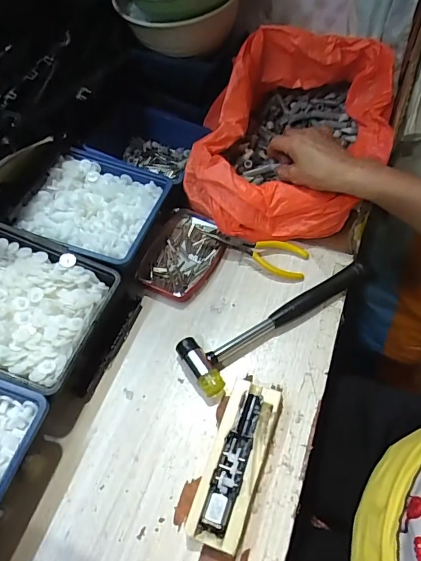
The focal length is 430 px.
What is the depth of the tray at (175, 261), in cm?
51.9
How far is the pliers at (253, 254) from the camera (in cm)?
51.0
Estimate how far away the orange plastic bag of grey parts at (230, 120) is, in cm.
51.8
